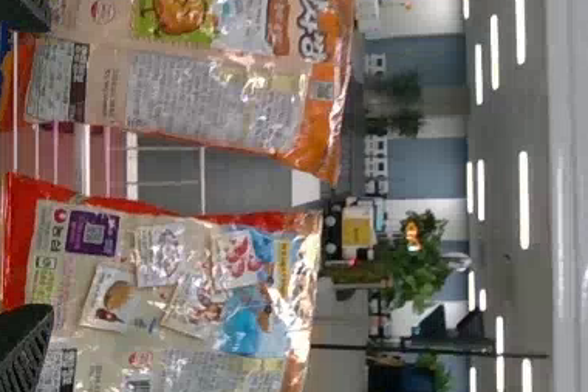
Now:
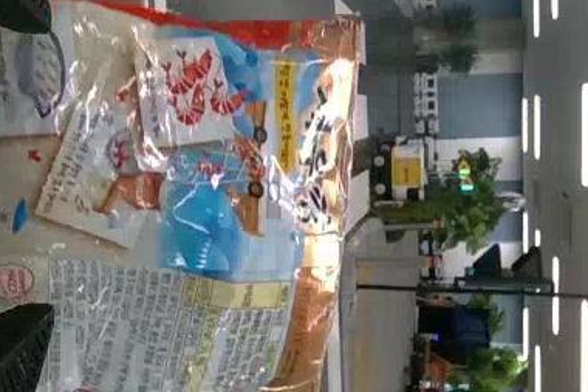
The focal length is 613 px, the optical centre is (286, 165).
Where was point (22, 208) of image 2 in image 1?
[154, 321]
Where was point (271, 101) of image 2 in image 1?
[276, 262]
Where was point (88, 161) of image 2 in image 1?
[188, 298]
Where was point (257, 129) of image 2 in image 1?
[269, 277]
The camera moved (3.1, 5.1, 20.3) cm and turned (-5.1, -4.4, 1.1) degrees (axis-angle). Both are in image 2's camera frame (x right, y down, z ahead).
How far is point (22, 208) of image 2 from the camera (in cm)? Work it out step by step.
Match in image 1: (154, 321)
Lens distortion: small
With the camera's turn undone = (154, 321) rotated by (5.1, 4.4, -1.1) degrees = (207, 264)
Parallax in x = 207 - 22 = 185 px
Pixels from centre = 207 - 286 = -79 px
Depth = (focal length × move right - pixels from centre × move ahead) / parallax = (613 × 3.1 - (-79) × 20.3) / 185 = (1900.3 - (-1603.7)) / 185 = 3504 / 185 = 18.9 cm
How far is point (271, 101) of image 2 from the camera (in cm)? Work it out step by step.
Match in image 1: (276, 262)
Lens distortion: small
With the camera's turn undone = (276, 262) rotated by (5.1, 4.4, -1.1) degrees = (324, 207)
Parallax in y = 207 - 101 = 106 px
Pixels from centre = 207 - 165 = 42 px
Depth = (focal length × move down - pixels from centre × move ahead) / parallax = (613 × 5.1 - 42 × 20.3) / 106 = (3126.3 - 852.6) / 106 = 2273.7 / 106 = 21.4 cm
